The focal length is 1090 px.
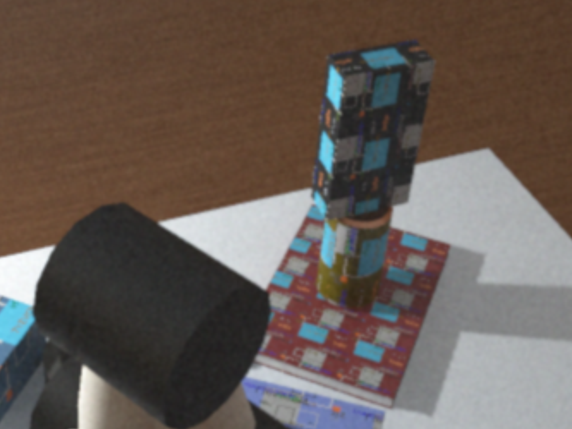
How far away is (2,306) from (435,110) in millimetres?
1935

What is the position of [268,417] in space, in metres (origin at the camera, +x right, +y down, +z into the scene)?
(-0.013, 0.151, 0.820)

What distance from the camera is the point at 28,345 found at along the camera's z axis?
3.423 feet

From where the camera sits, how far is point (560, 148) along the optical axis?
2.751 meters

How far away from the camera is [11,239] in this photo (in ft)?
7.723

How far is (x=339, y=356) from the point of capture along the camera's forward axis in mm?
1108

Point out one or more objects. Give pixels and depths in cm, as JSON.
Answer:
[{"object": "book", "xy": [351, 337], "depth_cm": 112.8}]

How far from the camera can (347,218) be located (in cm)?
108.0

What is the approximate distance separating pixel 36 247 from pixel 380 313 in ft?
4.410

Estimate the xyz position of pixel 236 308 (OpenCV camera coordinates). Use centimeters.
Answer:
(-2.8, 5.3, 62.3)

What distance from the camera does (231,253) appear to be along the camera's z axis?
1230 mm

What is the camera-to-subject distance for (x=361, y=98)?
3.237ft

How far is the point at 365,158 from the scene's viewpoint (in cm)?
103.9
